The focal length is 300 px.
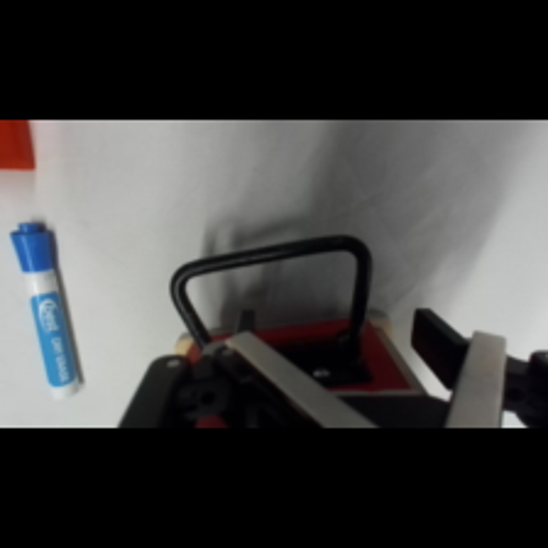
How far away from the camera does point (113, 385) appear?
225 mm

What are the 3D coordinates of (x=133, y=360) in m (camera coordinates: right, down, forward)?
(-0.105, 0.062, 0.219)

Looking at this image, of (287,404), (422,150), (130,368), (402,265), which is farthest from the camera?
(130,368)

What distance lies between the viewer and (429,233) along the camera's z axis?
0.634 feet

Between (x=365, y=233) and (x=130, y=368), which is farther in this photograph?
(x=130, y=368)

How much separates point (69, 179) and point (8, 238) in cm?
5.9

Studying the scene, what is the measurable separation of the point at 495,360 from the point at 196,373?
98mm

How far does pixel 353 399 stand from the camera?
8.5cm

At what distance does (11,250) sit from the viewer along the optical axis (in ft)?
0.632

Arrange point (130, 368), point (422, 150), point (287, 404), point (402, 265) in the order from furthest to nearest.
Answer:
1. point (130, 368)
2. point (402, 265)
3. point (422, 150)
4. point (287, 404)

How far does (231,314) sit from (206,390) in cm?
10.9

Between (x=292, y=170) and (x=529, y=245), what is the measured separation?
6.52 inches

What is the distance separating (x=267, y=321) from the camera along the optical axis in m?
0.210

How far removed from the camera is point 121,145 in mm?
174

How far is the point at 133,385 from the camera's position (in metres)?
0.226

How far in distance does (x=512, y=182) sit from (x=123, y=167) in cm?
23.9

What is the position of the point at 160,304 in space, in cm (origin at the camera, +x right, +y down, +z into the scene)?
(-8.0, 1.9, 20.6)

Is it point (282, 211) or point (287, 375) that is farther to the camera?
point (282, 211)

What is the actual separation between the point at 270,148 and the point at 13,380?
0.253 meters

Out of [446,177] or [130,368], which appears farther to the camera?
[130,368]

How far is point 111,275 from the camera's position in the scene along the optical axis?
0.652 ft

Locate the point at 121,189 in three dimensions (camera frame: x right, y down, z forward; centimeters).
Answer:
(-9.5, -5.4, 18.2)

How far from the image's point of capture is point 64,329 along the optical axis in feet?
0.670
